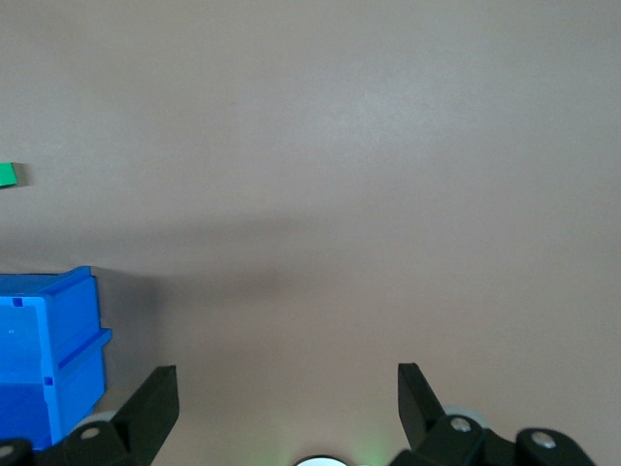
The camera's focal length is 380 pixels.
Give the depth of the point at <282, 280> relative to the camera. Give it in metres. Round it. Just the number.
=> 0.64
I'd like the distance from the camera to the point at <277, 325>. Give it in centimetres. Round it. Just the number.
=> 66
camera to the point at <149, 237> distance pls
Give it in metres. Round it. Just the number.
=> 0.63
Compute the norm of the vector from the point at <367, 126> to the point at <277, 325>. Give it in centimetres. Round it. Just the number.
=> 37
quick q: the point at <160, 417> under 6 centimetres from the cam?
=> no
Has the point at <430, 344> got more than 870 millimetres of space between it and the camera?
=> no
